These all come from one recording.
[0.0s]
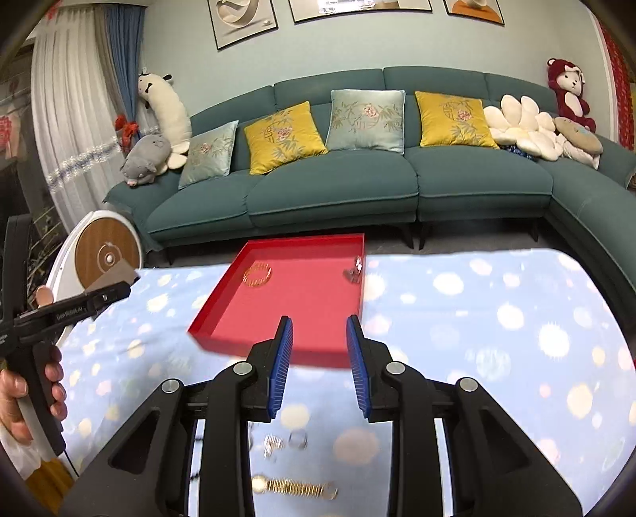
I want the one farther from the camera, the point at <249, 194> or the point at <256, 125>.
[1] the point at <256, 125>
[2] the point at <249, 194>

[1] the point at <256, 125>

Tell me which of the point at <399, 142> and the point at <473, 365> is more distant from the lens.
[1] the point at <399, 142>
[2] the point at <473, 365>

[1] the point at <399, 142>

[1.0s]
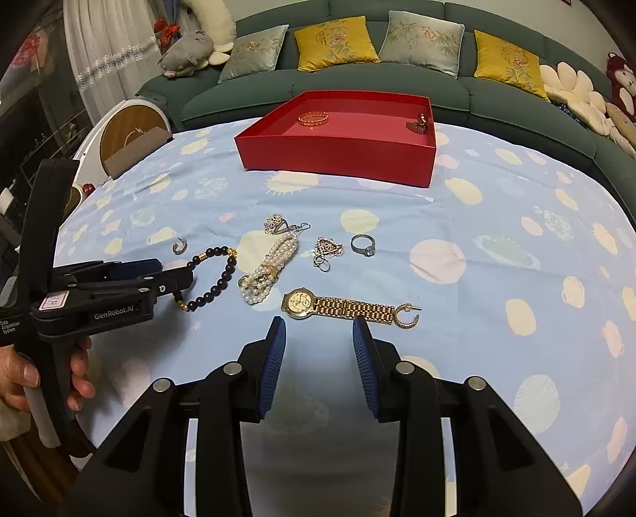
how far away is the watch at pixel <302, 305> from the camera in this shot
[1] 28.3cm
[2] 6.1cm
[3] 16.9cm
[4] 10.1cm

[3] 16.9cm

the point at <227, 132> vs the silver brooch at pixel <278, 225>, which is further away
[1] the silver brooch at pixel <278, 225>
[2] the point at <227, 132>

[2] the point at <227, 132>

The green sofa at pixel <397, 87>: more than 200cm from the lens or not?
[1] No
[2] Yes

[1] No

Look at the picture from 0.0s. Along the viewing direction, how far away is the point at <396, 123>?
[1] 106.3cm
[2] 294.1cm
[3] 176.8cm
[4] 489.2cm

[1] 106.3cm

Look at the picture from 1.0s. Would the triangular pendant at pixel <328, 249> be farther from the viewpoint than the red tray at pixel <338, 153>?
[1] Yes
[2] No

[2] No

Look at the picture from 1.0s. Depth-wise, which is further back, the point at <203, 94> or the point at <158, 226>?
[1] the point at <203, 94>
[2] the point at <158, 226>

[1] the point at <203, 94>

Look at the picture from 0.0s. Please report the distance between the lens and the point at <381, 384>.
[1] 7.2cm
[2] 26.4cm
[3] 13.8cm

[1] 7.2cm

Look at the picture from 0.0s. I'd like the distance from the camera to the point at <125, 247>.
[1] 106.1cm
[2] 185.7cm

[1] 106.1cm

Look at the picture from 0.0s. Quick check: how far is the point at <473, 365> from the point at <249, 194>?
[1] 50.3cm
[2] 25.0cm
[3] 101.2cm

[3] 101.2cm

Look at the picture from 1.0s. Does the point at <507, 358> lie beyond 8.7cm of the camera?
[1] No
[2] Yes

[2] Yes

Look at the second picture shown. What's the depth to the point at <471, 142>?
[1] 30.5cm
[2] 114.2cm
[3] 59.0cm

[1] 30.5cm

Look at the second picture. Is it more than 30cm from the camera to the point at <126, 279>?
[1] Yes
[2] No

[2] No

